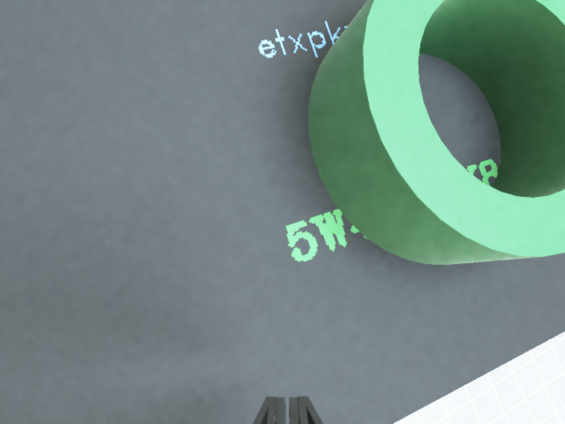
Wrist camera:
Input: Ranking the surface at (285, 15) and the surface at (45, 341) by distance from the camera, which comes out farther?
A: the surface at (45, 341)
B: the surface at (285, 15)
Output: B
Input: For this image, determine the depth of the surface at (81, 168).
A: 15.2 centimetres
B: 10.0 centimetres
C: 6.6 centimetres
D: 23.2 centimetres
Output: A
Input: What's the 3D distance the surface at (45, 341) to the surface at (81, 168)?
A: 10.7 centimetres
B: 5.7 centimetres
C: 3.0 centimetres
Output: B
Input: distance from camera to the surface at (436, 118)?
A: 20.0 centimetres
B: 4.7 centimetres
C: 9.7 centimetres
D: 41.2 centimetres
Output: A
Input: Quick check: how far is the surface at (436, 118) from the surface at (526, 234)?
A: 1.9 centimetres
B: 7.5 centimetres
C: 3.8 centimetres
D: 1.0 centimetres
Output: B
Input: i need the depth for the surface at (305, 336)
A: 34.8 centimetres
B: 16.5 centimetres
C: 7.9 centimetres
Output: B
